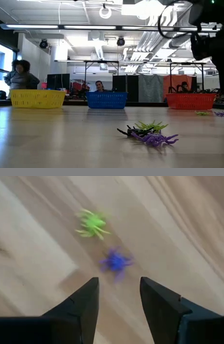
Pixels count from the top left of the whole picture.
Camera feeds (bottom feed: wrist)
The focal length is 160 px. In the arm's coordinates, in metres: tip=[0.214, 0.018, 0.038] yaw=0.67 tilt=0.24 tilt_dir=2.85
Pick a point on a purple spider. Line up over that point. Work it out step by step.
Purple spider: pixel (115, 261)
Going straight down, the gripper lands at: (124, 267)
Offset right in the image ~ -0.008 m
Offset up in the image ~ 0.005 m
Image right, in the arm's axes = (cos(yaw), sin(yaw)) = (cos(0.67), sin(0.67)) = (0.784, 0.621)
Image up, in the arm's axes = (-sin(yaw), cos(yaw)) = (-0.621, 0.784)
Move = offset right * image right + offset up * image up = -0.008 * (0.784, 0.621) + 0.005 * (-0.621, 0.784) = (-0.009, -0.001) m
Target = tip + move = (0.214, 0.018) + (-0.009, -0.001) = (0.205, 0.017) m
Distance to move = sqrt((-0.009)**2 + (-0.001)**2) = 0.009 m
Lined up before the move (within 0.02 m)? 0.009 < 0.02, so yes
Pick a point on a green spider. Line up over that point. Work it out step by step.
Green spider: pixel (92, 222)
Going straight down, the gripper lands at: (124, 267)
Offset right in the image ~ -0.031 m
Offset up in the image ~ 0.043 m
Image right, in the arm's axes = (cos(yaw), sin(yaw)) = (cos(0.67), sin(0.67)) = (0.784, 0.621)
Image up, in the arm's axes = (-sin(yaw), cos(yaw)) = (-0.621, 0.784)
Move = offset right * image right + offset up * image up = -0.031 * (0.784, 0.621) + 0.043 * (-0.621, 0.784) = (-0.051, 0.014) m
Target = tip + move = (0.214, 0.018) + (-0.051, 0.014) = (0.163, 0.032) m
Distance to move = sqrt((-0.051)**2 + 0.014**2) = 0.053 m
Lined up before the move (within 0.02 m)? 0.053 >= 0.02, so no
